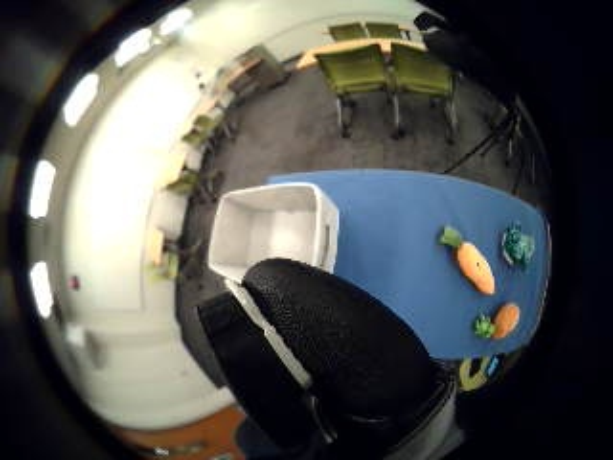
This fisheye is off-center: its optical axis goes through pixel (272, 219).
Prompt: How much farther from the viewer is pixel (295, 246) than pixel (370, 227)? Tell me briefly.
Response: Just about 104 mm.

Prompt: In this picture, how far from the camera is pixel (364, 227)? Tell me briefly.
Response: It's about 341 mm away.

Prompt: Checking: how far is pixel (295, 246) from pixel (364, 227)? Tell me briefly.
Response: 200 mm or so.

